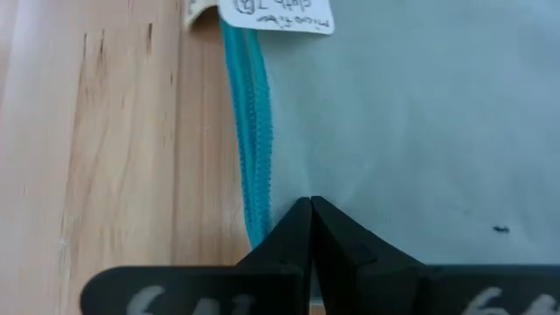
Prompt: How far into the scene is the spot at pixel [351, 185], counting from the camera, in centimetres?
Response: 11.0 cm

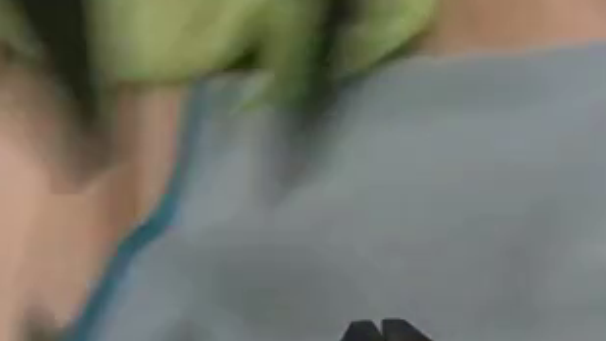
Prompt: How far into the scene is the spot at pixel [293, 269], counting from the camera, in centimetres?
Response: 18.4 cm

